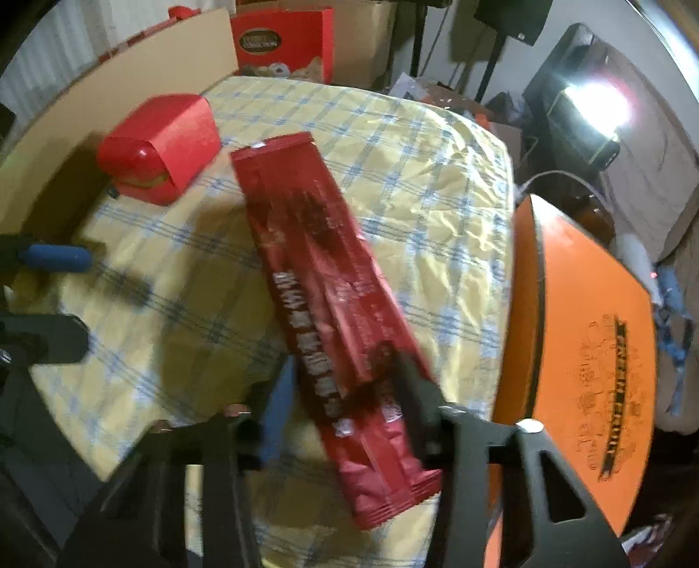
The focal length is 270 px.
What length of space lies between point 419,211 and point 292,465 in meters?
0.169

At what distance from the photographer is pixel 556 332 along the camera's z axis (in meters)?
0.129

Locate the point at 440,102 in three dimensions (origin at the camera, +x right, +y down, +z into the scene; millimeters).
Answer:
(236, -457, 507)

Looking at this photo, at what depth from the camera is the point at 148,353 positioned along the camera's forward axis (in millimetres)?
122

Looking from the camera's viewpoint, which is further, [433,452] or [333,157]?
[333,157]

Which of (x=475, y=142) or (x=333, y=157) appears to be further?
(x=475, y=142)

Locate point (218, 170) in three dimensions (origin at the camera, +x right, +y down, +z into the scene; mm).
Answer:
(-97, -93, 178)

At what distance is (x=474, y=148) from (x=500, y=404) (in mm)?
222

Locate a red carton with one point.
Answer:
(284, 44)

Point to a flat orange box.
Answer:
[590, 328]

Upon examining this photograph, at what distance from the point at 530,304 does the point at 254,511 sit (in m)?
0.197

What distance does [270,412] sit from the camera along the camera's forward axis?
0.250 feet

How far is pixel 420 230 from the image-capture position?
165 mm

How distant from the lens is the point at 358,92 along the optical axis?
24.0cm

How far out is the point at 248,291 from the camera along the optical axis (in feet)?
0.467

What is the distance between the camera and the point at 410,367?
106 mm

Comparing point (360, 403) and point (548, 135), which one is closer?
point (360, 403)

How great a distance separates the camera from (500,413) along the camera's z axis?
121 mm

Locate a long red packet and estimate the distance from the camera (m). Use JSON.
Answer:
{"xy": [323, 306], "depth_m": 0.130}
